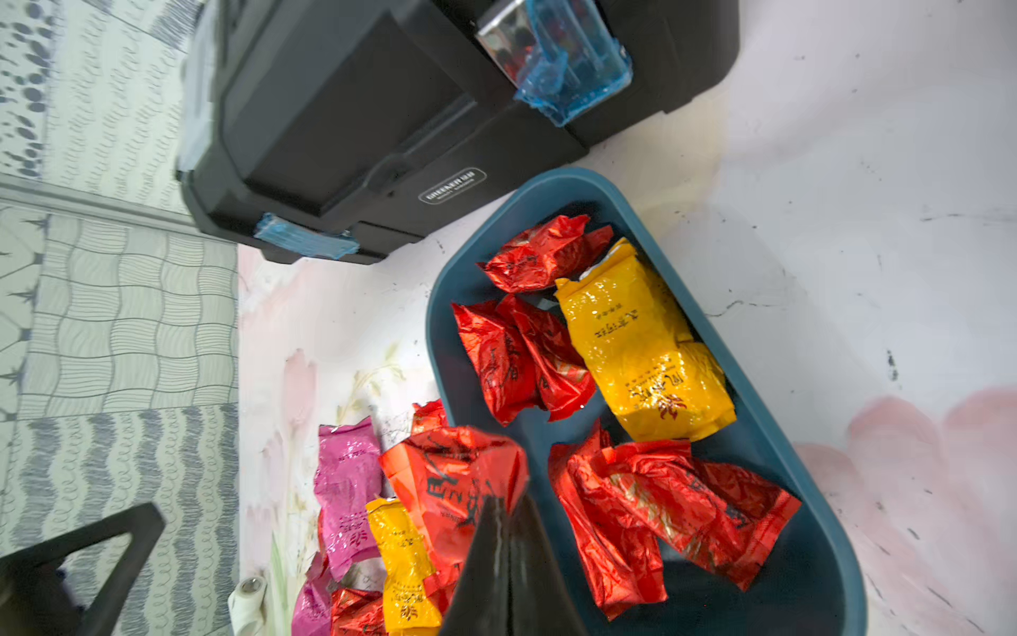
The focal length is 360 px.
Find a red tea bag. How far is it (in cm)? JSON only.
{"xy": [567, 387], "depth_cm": 23.1}
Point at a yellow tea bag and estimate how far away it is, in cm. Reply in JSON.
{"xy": [658, 374], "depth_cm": 20.0}
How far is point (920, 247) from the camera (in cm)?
16.3
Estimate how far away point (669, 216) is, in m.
0.231
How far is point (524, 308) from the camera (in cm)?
24.2
